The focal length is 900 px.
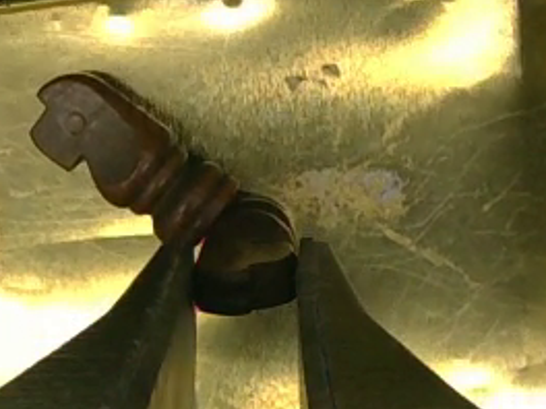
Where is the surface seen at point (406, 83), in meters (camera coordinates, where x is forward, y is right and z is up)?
(0.166, 0.025, 0.023)

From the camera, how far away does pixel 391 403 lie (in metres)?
0.081

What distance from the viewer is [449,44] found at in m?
0.164

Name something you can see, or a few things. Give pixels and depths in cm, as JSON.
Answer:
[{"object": "dark brown knight", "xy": [120, 147], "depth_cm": 15.8}]

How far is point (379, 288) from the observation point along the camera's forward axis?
174mm

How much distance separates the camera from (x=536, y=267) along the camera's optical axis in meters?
0.172

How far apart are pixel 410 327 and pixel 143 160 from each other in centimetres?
6.1

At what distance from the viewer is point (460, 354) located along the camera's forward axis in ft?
0.579

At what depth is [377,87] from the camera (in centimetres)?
16.6

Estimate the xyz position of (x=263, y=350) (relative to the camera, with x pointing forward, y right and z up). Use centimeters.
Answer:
(17.8, -0.2, -2.8)

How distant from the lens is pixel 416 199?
6.71 inches

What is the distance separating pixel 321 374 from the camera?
0.089 meters

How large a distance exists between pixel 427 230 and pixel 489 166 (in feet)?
0.055

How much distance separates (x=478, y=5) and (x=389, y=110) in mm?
25
